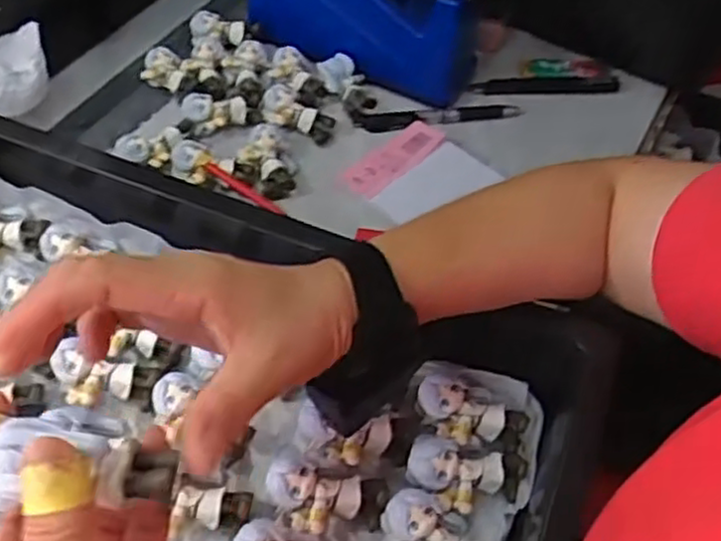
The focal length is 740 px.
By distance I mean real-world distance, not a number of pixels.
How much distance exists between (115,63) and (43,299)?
42.3 centimetres

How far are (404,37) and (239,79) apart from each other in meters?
0.139

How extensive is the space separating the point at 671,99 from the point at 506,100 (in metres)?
0.144

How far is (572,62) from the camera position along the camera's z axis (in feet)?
1.935

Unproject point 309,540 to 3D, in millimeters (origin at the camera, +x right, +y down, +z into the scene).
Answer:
(-26, 138, 381)

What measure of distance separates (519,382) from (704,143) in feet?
1.142

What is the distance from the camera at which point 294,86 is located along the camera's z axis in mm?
580

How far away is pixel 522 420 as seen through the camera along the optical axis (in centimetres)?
41.5

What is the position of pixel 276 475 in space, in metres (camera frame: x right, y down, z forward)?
(-0.043, 0.105, 0.382)

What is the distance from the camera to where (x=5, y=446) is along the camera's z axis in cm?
23.4

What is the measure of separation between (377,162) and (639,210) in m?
0.214

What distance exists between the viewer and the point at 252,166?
0.549m

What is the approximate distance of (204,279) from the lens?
0.938 feet

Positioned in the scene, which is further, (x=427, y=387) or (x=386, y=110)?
(x=386, y=110)

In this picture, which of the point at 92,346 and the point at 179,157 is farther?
the point at 179,157

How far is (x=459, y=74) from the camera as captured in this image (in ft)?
1.872

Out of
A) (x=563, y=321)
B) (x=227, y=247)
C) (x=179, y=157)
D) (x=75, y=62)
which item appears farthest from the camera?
(x=75, y=62)

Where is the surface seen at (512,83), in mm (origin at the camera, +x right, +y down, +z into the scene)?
(120, -148, 585)

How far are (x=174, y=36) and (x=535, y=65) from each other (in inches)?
12.17

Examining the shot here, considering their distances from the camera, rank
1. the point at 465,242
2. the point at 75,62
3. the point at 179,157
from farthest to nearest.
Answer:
the point at 75,62
the point at 179,157
the point at 465,242

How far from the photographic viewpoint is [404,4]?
1.707 ft

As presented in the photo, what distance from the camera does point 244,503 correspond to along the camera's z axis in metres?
0.381

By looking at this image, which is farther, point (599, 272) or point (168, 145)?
point (168, 145)
